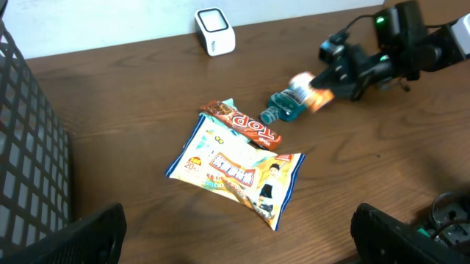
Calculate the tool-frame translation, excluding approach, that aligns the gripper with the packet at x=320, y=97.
It's 15.4 cm right and 6.4 cm down.
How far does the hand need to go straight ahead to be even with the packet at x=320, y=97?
About 35.3 cm along the axis.
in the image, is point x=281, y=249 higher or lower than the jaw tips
In the image, point x=281, y=249 appears lower than the jaw tips.
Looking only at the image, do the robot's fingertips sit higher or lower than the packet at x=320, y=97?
The robot's fingertips are lower in the image.
